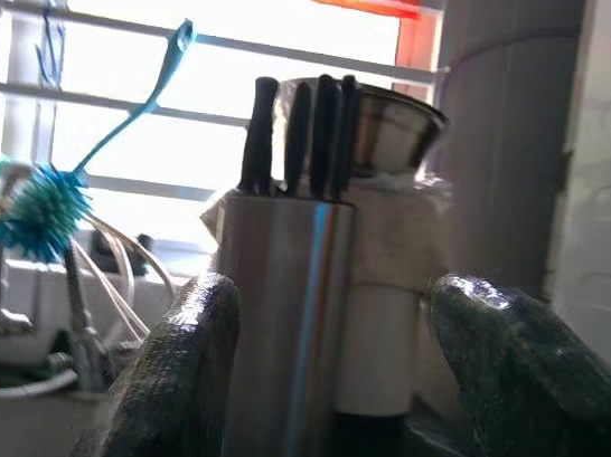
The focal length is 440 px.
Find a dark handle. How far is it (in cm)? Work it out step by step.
Location: (259, 139)
Edges: (253, 192), (267, 78)
Size in the image = sqrt((267 - 253)**2 + (192 - 78)**2) = 115 px
Physical size ~ 9.2 cm
Depth = focal length * physical size / size in the image = 440 * 9.2 / 115 = 35.2 cm
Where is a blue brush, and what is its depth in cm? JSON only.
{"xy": [39, 222], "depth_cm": 37.8}
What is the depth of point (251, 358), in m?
0.34
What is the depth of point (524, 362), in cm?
6.5
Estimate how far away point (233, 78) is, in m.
0.60
